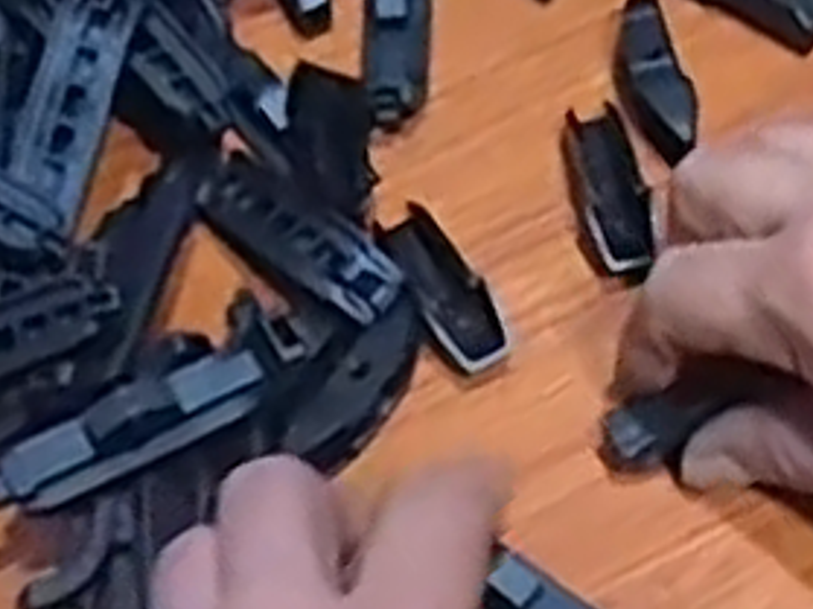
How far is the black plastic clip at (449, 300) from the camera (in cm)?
43.3
